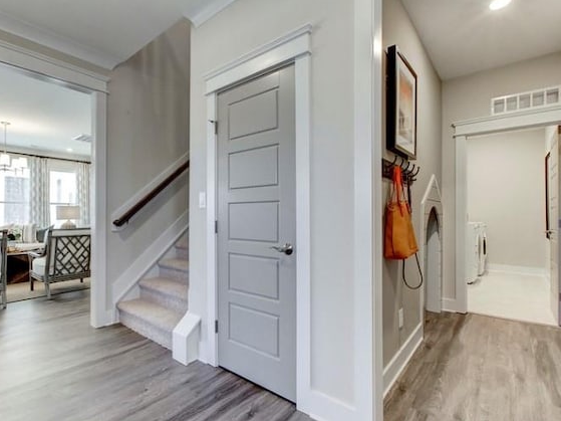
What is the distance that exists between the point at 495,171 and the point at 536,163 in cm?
61

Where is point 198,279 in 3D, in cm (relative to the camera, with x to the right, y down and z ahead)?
(-65, 54, 233)

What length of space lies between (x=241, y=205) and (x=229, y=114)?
67 centimetres

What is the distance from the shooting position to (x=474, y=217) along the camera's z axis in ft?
21.0

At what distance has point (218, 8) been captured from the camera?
221cm

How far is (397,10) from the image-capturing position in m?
2.29

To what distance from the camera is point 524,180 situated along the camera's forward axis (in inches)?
234

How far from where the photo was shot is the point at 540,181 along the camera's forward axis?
5794 millimetres

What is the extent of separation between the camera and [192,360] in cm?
224

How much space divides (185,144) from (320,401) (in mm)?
3141

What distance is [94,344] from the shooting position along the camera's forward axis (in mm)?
2478

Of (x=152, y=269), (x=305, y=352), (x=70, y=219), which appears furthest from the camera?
(x=70, y=219)

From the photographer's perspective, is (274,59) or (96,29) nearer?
(274,59)

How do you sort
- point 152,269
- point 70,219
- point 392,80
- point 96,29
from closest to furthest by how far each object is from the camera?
point 392,80 → point 96,29 → point 152,269 → point 70,219

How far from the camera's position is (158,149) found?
3454mm

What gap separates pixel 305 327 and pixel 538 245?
243 inches

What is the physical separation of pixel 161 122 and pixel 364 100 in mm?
2735

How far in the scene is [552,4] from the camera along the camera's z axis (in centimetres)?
247

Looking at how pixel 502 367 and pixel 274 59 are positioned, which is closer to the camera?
pixel 274 59

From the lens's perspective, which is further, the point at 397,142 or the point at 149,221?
the point at 149,221

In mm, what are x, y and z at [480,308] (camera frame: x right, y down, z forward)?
(2390, 1185, 3783)

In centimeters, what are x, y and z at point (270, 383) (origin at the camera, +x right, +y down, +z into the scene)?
(-7, 108, 189)

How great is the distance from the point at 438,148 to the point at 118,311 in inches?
154
